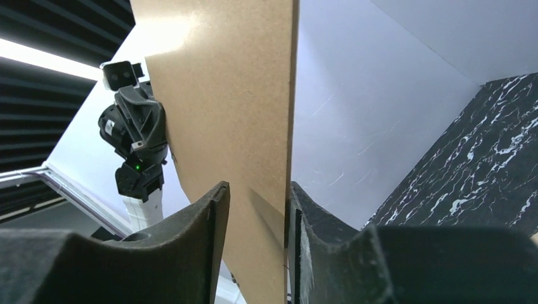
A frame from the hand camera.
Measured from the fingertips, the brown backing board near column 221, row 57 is 0.071 m away.
